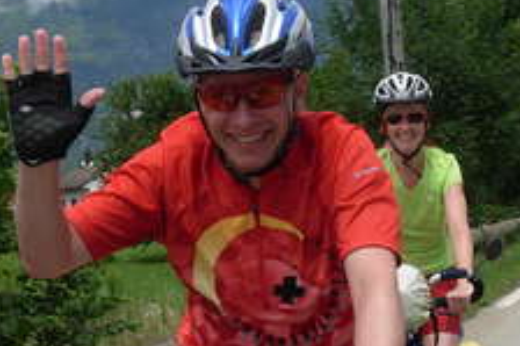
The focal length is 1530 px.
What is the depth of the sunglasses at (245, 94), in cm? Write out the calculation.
Edge pixels: (195, 92), (294, 84)
True span ≈ 15.4 cm
Apparent span = √((294 − 195)² + (92 − 84)²) = 99 px
Depth = focal length × true span ÷ apparent span = 1530 × 15.4 ÷ 99 = 238.0 cm
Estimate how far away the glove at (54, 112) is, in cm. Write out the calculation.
Edge pixels: (41, 70), (41, 165)
True span ≈ 13.7 cm
Apparent span = 165 − 70 = 95 px
Depth = focal length × true span ÷ apparent span = 1530 × 13.7 ÷ 95 = 220.6 cm
